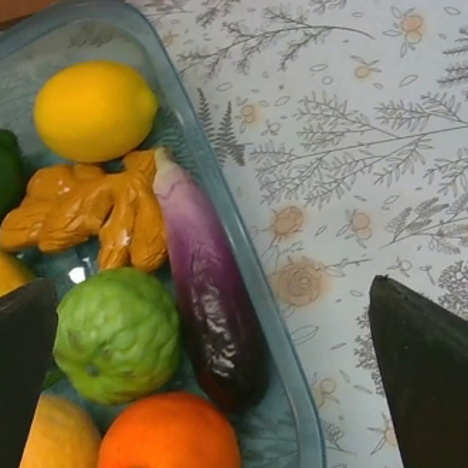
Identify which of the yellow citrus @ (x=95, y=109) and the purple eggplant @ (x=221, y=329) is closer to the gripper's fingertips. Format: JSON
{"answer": "purple eggplant"}
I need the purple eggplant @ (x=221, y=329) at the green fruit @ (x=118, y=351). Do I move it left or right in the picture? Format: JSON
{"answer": "left"}
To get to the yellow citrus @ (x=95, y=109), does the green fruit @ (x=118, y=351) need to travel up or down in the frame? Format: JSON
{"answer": "up"}
